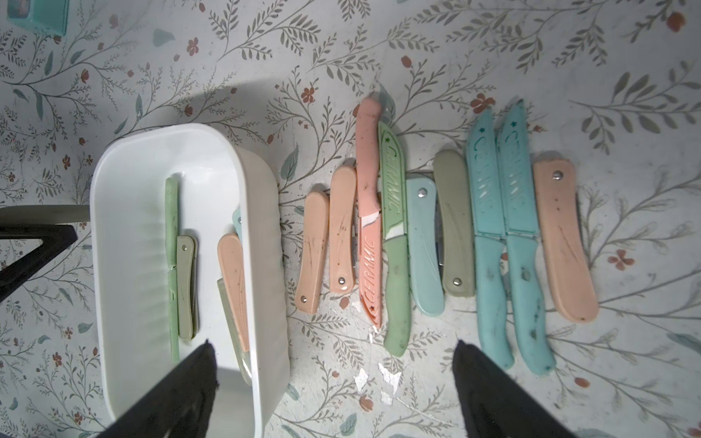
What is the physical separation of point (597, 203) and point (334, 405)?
9.68 inches

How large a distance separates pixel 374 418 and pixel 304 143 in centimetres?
22.6

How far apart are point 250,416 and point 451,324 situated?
6.82 inches

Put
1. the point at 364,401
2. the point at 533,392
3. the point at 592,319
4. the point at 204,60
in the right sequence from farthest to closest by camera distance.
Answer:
the point at 204,60 > the point at 364,401 > the point at 533,392 > the point at 592,319

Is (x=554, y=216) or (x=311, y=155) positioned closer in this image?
(x=554, y=216)

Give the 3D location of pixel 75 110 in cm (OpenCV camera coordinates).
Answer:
(-34.7, -12.8, 32.0)

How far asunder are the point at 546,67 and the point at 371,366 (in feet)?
0.80

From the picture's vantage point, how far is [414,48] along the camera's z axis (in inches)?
8.08

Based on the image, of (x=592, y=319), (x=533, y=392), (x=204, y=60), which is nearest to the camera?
(x=592, y=319)

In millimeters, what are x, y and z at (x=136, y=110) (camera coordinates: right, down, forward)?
(-242, -115, 291)

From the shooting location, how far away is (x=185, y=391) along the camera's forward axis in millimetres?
76

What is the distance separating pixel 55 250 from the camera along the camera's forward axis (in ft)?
0.74

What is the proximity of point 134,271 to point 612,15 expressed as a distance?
1.370ft

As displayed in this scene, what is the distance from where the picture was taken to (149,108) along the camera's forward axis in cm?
28.5

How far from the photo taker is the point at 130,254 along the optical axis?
252mm

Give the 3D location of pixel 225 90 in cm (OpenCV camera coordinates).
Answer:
(-12.3, -11.8, 25.6)

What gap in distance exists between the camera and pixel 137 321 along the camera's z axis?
0.26m

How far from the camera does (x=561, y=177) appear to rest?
17.7cm

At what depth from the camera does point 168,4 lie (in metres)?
0.27

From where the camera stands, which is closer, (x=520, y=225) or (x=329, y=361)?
(x=520, y=225)

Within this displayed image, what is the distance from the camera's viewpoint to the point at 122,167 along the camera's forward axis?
232 mm

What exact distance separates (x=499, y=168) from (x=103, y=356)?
351 millimetres

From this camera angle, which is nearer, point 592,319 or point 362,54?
point 592,319
